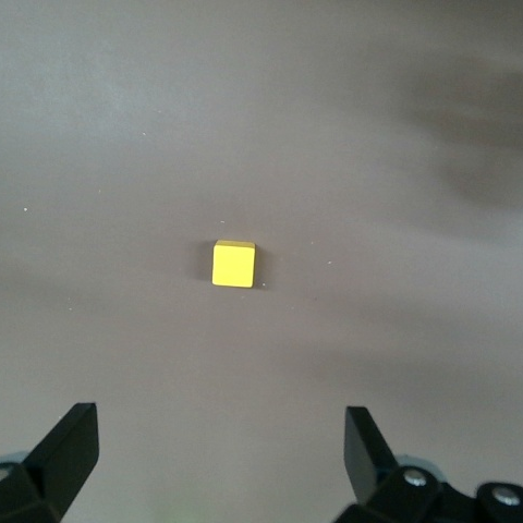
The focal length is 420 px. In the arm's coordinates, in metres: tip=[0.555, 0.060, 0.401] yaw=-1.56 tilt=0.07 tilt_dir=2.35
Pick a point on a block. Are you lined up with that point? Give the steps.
Block: pixel (234, 265)
Where the gripper would land: (256, 258)
Gap right in the image ≈ -0.026 m
Gap up in the image ≈ -0.001 m
Image right, in the arm's axes = (cos(yaw), sin(yaw)) = (cos(-1.56), sin(-1.56)) = (0.011, -1.000)
Image up, in the arm's axes = (-sin(yaw), cos(yaw)) = (1.000, 0.011)
Move = gap right * image right + gap up * image up = -0.026 * (0.011, -1.000) + (-0.001) * (1.000, 0.011) = (-0.001, 0.026) m
Target = tip + move = (0.555, 0.060) + (-0.001, 0.026) = (0.554, 0.086) m
Length of the move = sqrt((-0.001)^2 + 0.026^2) = 0.026 m
Lined up (within 0.02 m)? 0.026 >= 0.02, so no
